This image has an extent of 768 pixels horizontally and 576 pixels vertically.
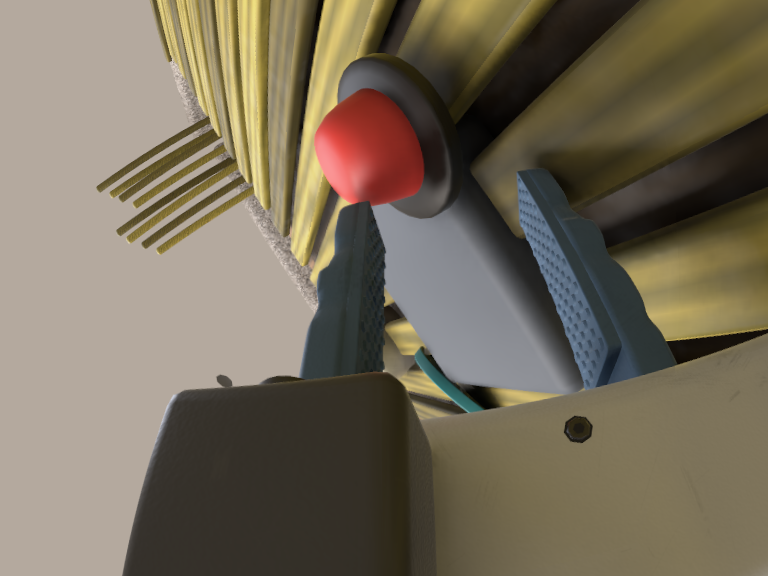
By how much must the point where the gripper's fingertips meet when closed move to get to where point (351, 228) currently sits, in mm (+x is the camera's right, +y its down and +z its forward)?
(-9, 5, -18)

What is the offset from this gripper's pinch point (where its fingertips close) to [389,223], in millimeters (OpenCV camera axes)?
(5, -12, 69)

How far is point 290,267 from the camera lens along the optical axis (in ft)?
10.417

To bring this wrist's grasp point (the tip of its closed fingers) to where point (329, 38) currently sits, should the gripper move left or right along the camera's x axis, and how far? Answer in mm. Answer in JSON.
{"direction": "left", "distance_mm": 27}

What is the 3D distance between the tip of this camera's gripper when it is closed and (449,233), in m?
0.039

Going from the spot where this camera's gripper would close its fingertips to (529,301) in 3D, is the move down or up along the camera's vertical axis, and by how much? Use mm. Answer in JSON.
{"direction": "down", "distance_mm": 29}

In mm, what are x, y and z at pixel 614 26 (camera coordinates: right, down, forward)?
(60, -68, 67)

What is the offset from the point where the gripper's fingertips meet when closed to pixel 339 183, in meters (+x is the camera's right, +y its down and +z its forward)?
(-0.015, -0.016, 0.002)

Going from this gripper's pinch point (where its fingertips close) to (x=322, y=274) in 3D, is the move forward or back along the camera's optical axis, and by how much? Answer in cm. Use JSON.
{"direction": "back", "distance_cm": 3.2}

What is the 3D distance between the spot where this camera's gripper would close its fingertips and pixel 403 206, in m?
0.028

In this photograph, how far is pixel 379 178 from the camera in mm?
125

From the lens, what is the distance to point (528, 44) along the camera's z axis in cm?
11.2

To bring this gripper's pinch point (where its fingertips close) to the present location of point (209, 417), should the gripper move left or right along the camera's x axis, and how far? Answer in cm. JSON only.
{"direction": "left", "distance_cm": 1.8}

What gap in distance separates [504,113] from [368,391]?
14.8 cm

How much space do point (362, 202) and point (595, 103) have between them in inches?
3.23

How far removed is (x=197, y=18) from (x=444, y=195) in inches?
16.96

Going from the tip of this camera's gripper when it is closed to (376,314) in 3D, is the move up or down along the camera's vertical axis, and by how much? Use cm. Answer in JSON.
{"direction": "down", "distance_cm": 3.1}

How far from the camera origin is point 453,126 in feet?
0.374

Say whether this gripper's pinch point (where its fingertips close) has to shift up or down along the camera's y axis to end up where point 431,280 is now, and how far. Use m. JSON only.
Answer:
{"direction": "down", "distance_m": 0.019}

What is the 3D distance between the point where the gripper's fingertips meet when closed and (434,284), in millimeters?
75
